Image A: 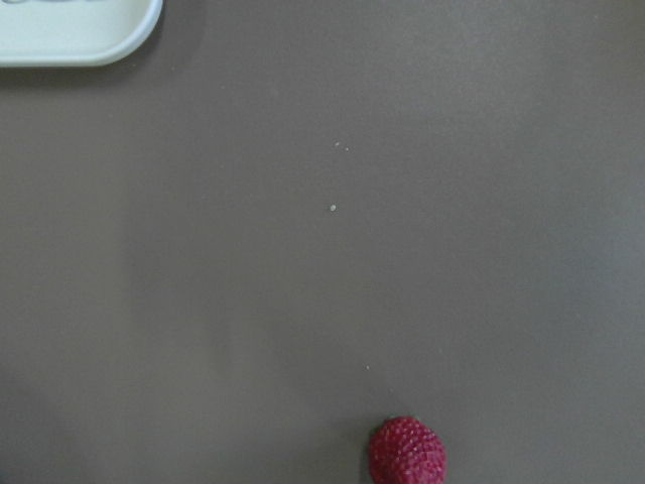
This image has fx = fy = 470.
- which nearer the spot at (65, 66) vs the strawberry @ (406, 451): The strawberry @ (406, 451)
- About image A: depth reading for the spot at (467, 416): 20.0 cm
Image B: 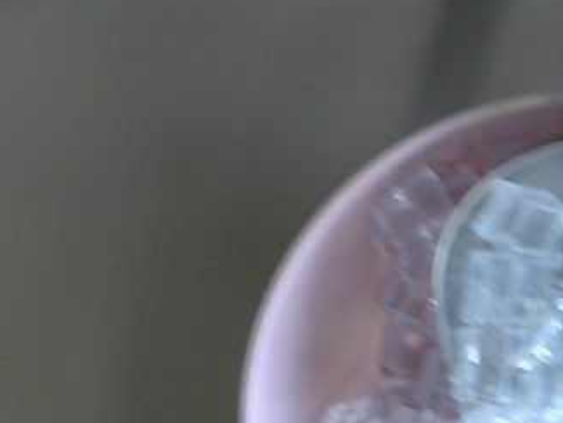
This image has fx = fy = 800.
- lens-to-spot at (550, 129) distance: 23.6 cm
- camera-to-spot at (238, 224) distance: 34.6 cm
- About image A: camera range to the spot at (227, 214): 21.6 cm
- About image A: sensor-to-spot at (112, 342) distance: 21.9 cm
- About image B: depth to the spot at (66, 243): 35.7 cm
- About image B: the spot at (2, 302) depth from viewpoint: 36.0 cm
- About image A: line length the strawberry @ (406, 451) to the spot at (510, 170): 12.4 cm
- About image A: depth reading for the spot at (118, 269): 22.1 cm
